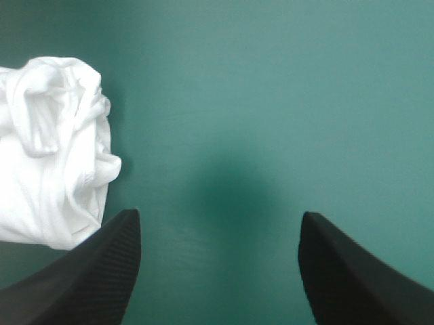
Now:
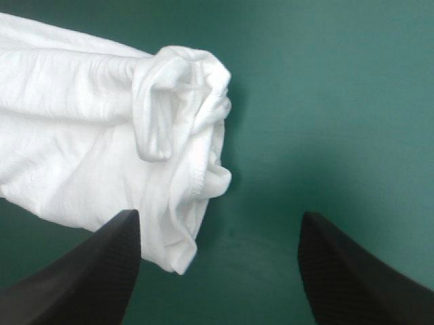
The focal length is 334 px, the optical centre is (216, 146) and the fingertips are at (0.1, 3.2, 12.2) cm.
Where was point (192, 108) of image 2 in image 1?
[70, 108]
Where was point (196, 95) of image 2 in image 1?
[71, 96]
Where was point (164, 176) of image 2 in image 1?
[56, 169]
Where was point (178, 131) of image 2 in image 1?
[61, 129]
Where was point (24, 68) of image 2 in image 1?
out of view
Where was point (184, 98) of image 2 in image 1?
[60, 100]
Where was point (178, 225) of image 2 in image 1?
[81, 211]
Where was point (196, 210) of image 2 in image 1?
[98, 198]
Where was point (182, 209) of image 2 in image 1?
[80, 196]
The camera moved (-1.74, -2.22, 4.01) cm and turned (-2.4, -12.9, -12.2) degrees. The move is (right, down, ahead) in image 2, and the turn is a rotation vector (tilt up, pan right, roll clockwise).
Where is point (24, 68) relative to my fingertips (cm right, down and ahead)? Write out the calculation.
Same point in image 1: out of view, so can't triangulate
Depth by eye ≈ 24.2 cm
Right of the camera ≈ -13.7 cm
Down from the camera ≈ -5.6 cm
Offset = (right, down, depth) - fingertips = (-13.7, -5.6, 24.2) - (0.1, 3.2, 12.2) = (-13.8, -8.8, 12.0) cm
Between the fingers? no
